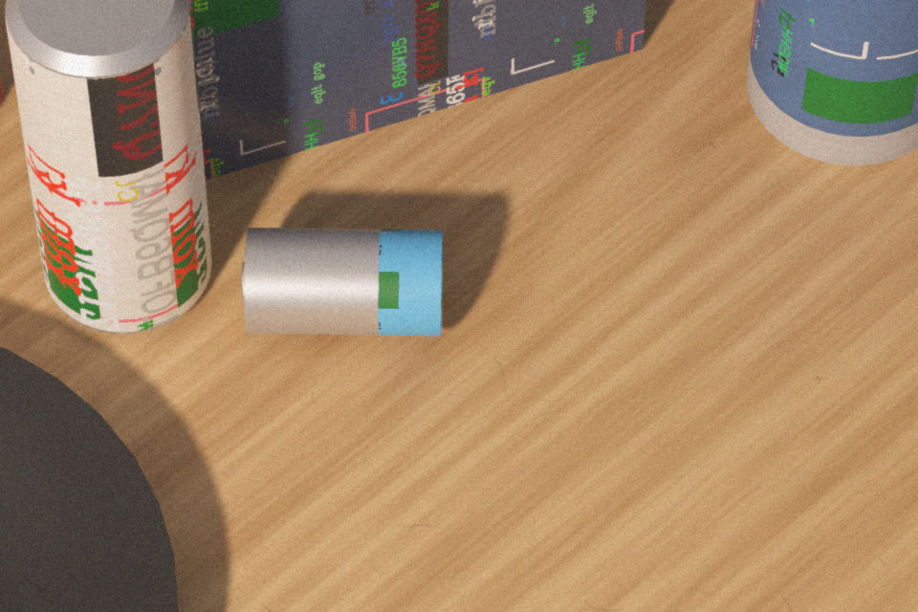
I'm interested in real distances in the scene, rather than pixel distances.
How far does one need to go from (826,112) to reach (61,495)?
0.274 meters

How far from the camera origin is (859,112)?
110.8 cm

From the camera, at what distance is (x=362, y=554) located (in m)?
1.042

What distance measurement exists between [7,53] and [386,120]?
13.0 centimetres

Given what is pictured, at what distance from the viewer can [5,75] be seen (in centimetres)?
114.9

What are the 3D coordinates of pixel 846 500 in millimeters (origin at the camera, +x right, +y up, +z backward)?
(118, -59, -1055)

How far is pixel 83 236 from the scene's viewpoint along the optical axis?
1045 mm

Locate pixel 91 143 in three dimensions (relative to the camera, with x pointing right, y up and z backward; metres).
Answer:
(-0.107, 0.047, -1.006)

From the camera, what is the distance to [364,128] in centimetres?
113.4

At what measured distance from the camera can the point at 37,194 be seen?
1046 millimetres

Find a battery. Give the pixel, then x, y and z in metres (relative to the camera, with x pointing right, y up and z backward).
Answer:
(342, 281), at (-0.036, 0.007, -1.064)

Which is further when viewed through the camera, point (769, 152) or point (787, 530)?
point (769, 152)

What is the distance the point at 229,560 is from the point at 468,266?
131 mm

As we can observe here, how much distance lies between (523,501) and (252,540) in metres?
0.083

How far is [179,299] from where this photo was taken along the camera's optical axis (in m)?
1.080

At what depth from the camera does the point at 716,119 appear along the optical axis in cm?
114.1

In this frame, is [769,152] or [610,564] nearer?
[610,564]
